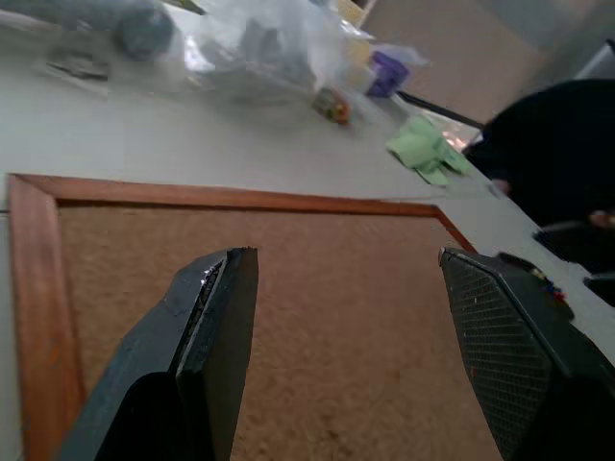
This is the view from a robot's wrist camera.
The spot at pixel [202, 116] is 0.0 cm above the table.
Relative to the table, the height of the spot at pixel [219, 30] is 5.7 cm.
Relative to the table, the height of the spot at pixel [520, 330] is 13.6 cm.
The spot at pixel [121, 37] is 3.1 cm above the table.
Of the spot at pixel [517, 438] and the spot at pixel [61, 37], the spot at pixel [61, 37] is lower.
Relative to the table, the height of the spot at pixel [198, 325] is 11.0 cm.
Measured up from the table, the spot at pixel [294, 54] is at 7.5 cm.
